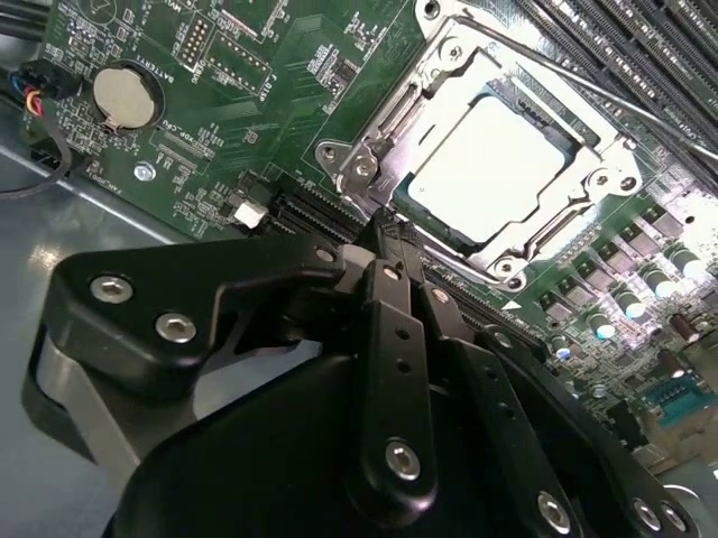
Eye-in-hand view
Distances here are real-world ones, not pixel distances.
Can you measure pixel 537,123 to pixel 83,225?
~161mm.
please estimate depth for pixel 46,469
~245mm.
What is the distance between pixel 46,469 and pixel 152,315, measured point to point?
~247mm.
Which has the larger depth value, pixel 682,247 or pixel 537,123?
Pixel 682,247.
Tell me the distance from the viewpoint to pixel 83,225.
~156mm.
